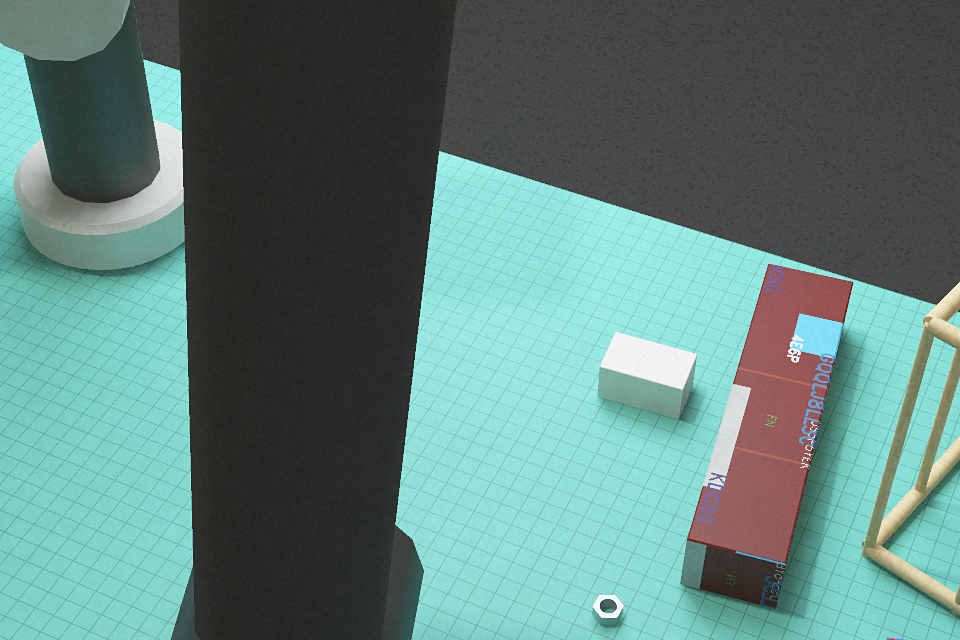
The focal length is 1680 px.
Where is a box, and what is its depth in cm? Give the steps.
Position in the image: (767, 438)
Endpoints: (721, 422), (814, 445)
Apparent size = √((814 - 721)² + (445 - 422)²) = 96 px
True size ≈ 4.7 cm
Distance from the camera = focal length · true size / apparent size = 1680 · 4.7 / 96 = 82.2 cm
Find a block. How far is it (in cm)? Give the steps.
Position in the image: (646, 375)
Endpoints: (602, 362), (691, 387)
Apparent size = √((691 - 602)² + (387 - 362)²) = 92 px
True size ≈ 4.9 cm
Distance from the camera = focal length · true size / apparent size = 1680 · 4.9 / 92 = 89.5 cm
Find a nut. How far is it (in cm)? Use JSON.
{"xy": [610, 603], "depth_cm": 80.3}
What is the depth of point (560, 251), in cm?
98.1
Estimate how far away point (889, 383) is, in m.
0.909
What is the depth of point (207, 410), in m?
0.518
